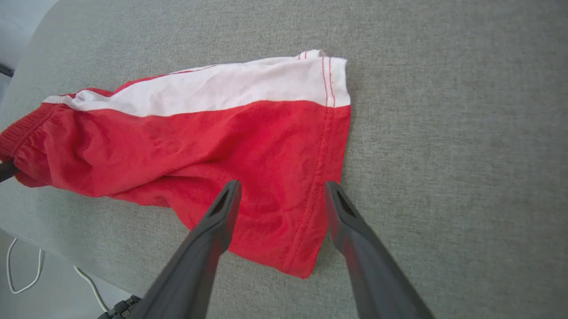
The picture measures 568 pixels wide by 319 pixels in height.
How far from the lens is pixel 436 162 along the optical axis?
0.14m

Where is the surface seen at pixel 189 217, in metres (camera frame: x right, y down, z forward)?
(-0.073, 0.046, 0.170)

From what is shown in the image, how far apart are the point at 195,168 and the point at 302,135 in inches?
3.38

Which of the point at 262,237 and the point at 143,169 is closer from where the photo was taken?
the point at 262,237

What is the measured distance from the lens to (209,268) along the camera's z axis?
68 millimetres

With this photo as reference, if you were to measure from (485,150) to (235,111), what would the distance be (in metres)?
0.17

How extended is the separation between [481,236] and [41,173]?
0.36 m

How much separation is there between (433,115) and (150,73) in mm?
258

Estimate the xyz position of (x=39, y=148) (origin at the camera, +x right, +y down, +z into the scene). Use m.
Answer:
(-0.236, -0.009, 0.201)

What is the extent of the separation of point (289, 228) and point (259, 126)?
0.08m

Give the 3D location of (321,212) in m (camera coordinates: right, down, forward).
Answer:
(0.026, 0.036, 0.145)

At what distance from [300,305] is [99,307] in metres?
0.81

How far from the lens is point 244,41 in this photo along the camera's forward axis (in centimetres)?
19.8

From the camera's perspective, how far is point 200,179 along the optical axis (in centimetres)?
17.6

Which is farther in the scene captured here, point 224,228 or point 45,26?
point 45,26

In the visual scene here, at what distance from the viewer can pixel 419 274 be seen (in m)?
0.13

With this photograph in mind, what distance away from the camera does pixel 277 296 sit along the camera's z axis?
0.16 metres

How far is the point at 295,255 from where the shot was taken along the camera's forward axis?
144 millimetres

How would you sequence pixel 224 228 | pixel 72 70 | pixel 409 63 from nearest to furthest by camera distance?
pixel 224 228
pixel 409 63
pixel 72 70

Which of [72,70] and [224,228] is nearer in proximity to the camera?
[224,228]

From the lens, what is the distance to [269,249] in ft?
0.49

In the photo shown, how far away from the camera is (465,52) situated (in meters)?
0.14

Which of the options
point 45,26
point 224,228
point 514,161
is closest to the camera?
point 224,228
